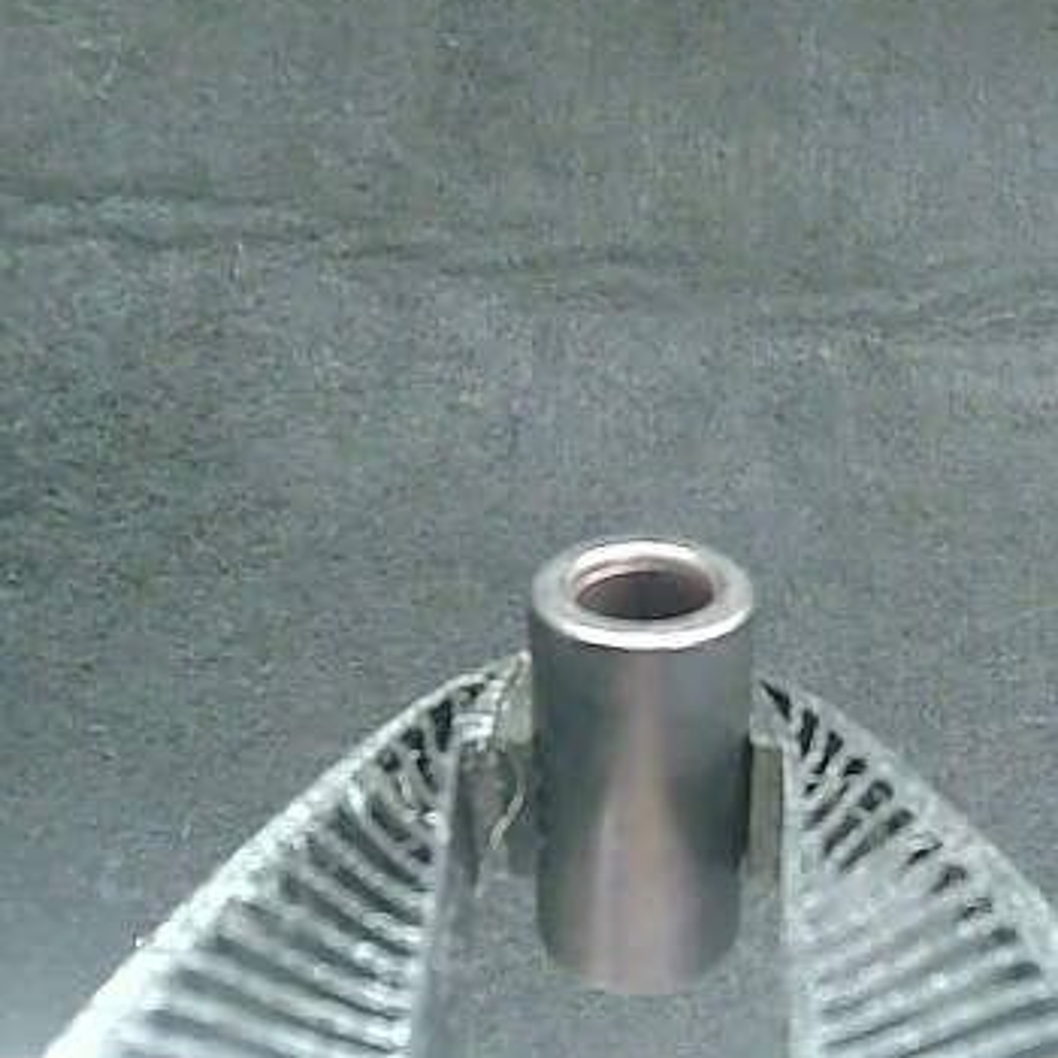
Is the width of the dark sleeve above 3 centimeters? Reply YES or NO.
Answer:
NO
Length of the dark sleeve (longest side)?
Answer:
~4.1 centimeters
